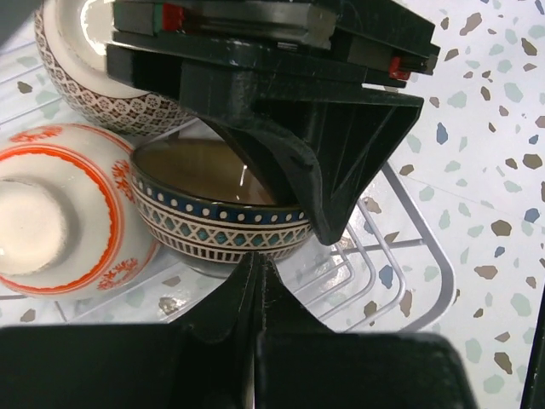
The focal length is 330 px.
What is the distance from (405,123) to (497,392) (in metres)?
0.258

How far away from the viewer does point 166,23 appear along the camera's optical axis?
81 mm

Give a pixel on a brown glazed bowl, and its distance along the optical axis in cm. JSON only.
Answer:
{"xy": [217, 221], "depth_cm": 14.7}

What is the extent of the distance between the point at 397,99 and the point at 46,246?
0.172m

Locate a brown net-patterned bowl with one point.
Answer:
[94,77]

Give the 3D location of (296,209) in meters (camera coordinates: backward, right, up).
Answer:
(-0.152, 0.009, -0.001)

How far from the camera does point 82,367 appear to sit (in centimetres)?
3.1

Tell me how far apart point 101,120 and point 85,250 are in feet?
0.277

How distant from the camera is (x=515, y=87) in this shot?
1.003 feet

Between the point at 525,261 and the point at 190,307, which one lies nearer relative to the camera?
the point at 190,307

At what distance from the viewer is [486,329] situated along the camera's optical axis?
274 millimetres

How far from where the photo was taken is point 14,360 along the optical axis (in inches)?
1.23

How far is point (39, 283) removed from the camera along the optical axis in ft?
0.560

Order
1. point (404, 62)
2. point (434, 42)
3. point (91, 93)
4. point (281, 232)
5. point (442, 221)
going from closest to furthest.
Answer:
point (404, 62) → point (281, 232) → point (91, 93) → point (442, 221) → point (434, 42)

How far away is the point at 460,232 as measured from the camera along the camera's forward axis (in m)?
0.283

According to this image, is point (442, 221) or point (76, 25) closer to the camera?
point (76, 25)

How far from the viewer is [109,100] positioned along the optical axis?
0.194 m

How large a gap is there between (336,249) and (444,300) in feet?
0.379

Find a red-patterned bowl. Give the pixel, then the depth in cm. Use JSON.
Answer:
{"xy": [60, 221], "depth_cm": 16.2}

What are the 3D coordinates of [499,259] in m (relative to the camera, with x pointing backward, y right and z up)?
(-0.283, 0.191, -0.045)
